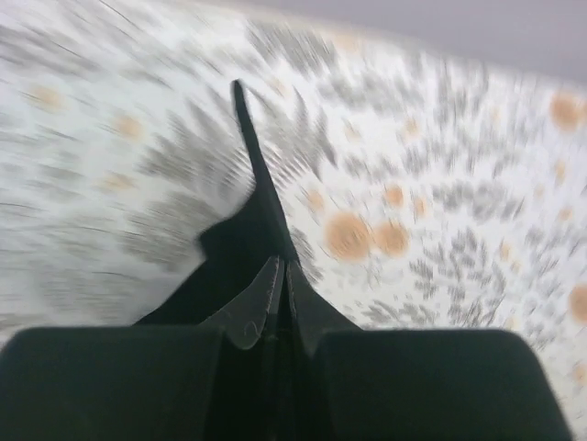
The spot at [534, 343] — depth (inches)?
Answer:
That's 13.0 in.
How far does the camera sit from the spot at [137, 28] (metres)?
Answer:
Maybe 0.276 m.
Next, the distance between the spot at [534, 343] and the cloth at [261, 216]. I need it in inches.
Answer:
About 11.0 in apart.
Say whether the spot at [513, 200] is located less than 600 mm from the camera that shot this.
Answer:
Yes.
